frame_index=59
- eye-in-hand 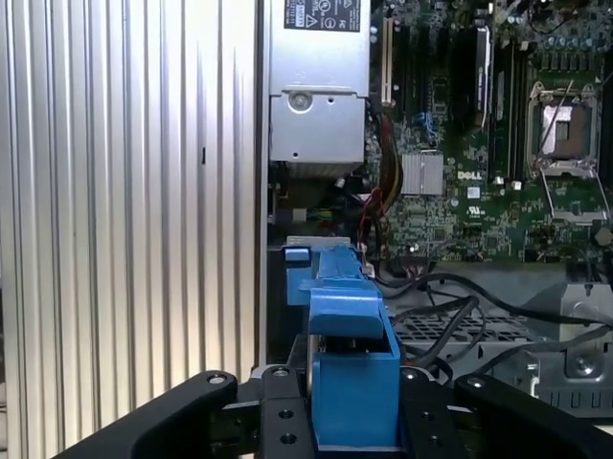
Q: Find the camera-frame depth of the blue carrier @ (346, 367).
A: 0.11 m
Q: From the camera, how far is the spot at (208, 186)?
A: 0.42 m
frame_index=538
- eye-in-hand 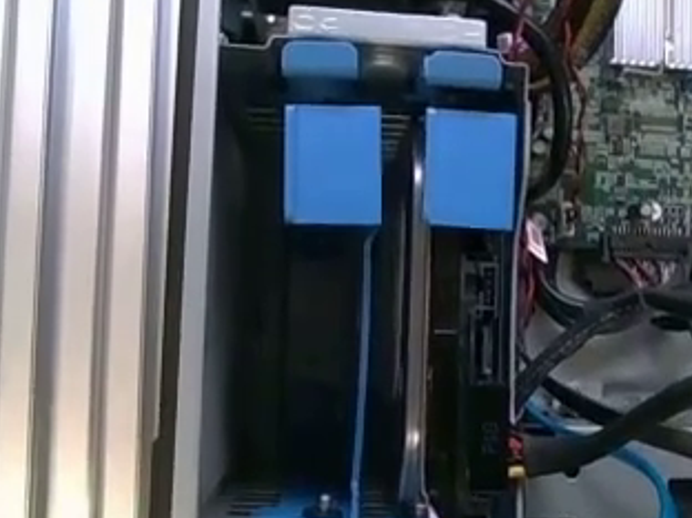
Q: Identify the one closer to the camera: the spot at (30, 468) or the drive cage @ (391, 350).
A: the drive cage @ (391, 350)
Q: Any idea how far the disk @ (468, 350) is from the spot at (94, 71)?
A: 0.23 m
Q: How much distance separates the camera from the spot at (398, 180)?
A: 0.21 m
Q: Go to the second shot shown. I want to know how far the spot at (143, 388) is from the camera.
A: 0.34 m
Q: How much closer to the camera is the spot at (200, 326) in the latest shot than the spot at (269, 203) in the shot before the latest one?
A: 0.10 m
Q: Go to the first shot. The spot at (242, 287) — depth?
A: 0.42 m
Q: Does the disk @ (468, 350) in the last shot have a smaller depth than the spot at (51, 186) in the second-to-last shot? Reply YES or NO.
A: YES
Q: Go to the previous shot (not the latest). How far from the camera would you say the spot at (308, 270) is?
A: 0.26 m
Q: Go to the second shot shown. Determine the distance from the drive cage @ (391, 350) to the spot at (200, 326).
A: 0.05 m
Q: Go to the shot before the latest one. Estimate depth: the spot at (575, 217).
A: 0.41 m
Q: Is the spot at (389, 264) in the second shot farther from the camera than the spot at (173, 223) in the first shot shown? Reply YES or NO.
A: NO
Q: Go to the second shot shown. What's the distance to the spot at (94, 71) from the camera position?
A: 0.36 m
